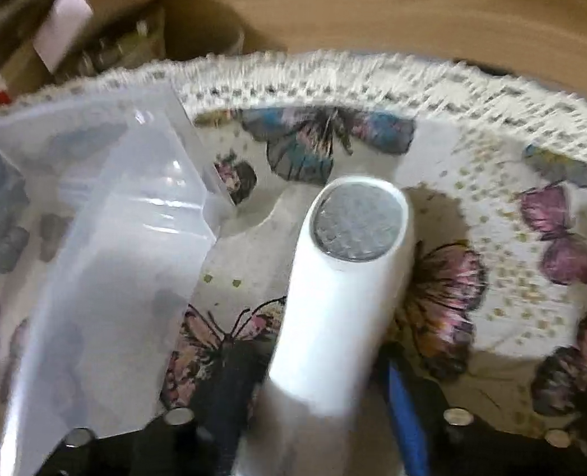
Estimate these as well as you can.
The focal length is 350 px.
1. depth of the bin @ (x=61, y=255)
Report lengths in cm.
17.0
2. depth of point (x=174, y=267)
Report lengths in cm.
15.1
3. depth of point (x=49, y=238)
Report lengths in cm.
17.9
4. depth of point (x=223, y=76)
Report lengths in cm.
17.7
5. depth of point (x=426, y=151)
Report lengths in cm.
15.5
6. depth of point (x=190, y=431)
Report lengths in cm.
6.9
